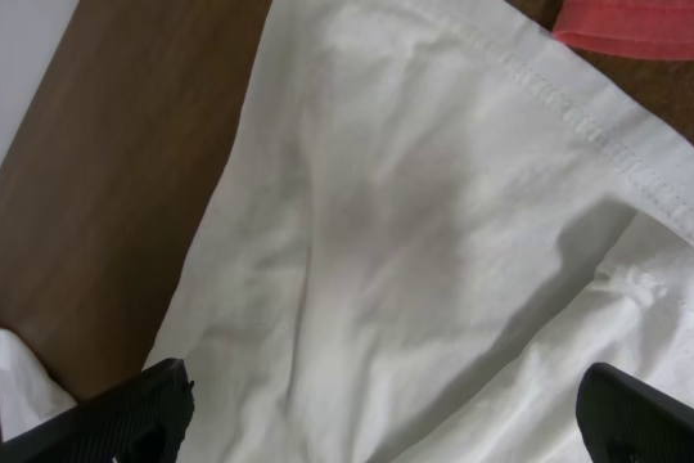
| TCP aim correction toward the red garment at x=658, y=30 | Right: 8.9 centimeters, then up: 7.5 centimeters. |
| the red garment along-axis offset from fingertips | 7.8 centimeters. |
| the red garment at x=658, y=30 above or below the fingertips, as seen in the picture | Above. |
